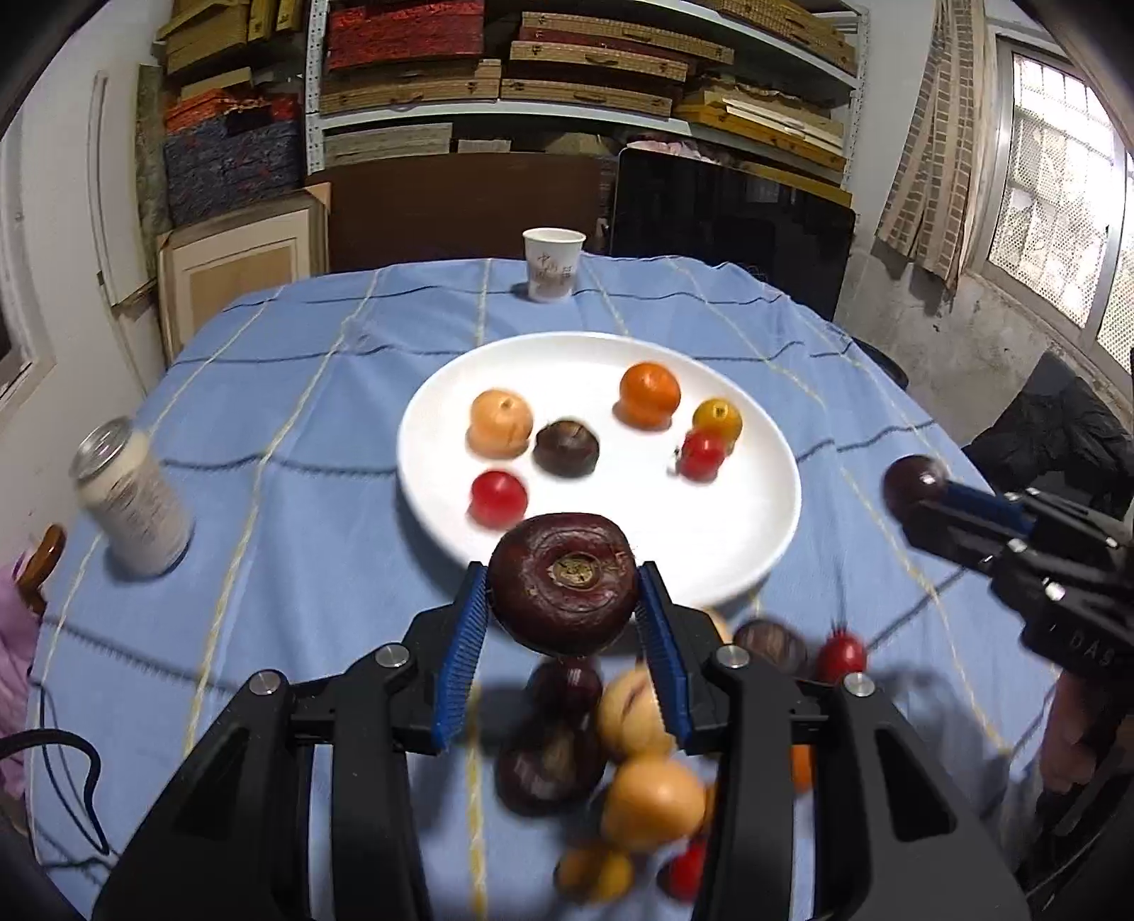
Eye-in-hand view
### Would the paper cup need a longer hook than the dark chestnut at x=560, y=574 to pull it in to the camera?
yes

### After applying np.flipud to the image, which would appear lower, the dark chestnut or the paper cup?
the paper cup

